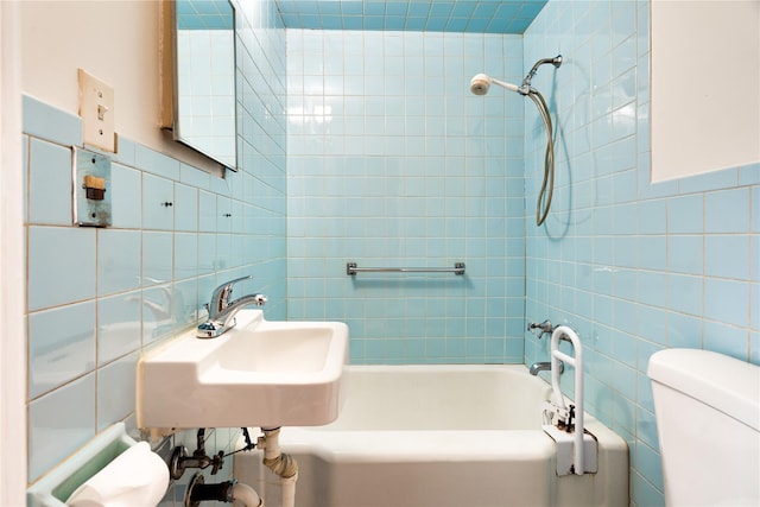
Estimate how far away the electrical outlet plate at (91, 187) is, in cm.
53.0
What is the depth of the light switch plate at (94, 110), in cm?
54.7
